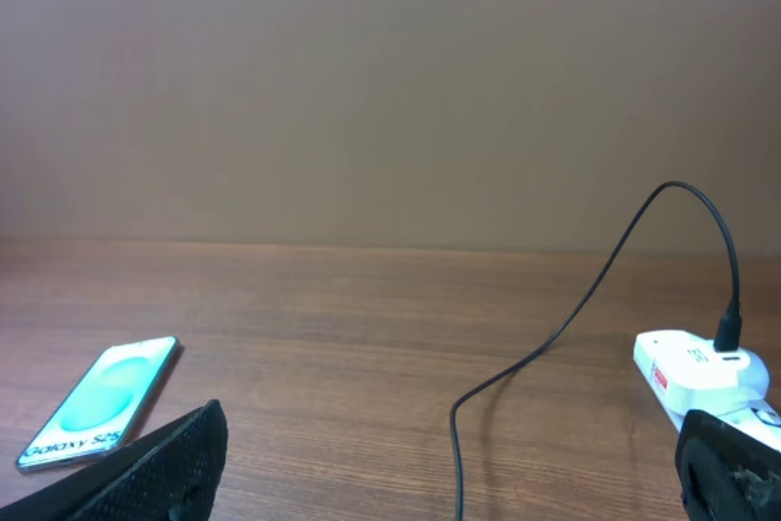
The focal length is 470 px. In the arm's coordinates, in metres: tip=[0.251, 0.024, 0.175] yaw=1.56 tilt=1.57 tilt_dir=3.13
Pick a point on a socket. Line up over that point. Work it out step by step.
Socket: at (705, 379)
Going straight down, the gripper lands: below the picture
Gap right in the picture ≈ 0.158 m
Gap up in the picture ≈ 0.172 m
Picture right, in the arm's axes = (cos(yaw), sin(yaw)) = (cos(1.56), sin(1.56)) = (0.011, 1.000)
Picture up, in the arm's axes = (-sin(yaw), cos(yaw)) = (-1.000, 0.011)
Move = gap right × picture right + gap up × picture up = 0.158 × (0.011, 1.000) + 0.172 × (-1.000, 0.011) = (-0.170, 0.160) m
New position = tip + move = (0.251, 0.024) + (-0.170, 0.160) = (0.081, 0.184) m
Length of the move = √((-0.170)² + 0.160²) = 0.233 m
Lined up already (within 0.02 m)? 0.233 ≥ 0.02, so no
